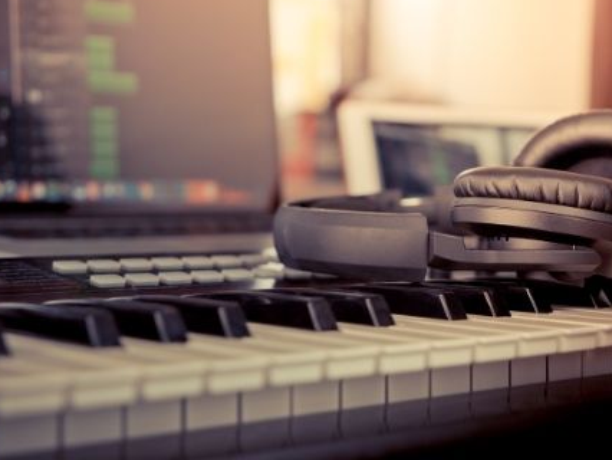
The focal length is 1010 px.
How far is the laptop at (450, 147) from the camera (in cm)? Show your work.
Opposite edges: (337, 115), (564, 115)
True size ≈ 30.1 cm
Size in pixels = 564 - 337 = 227 px
Distance from the camera = focal length · true size / size in pixels = 1010 · 30.1 / 227 = 133.9 cm
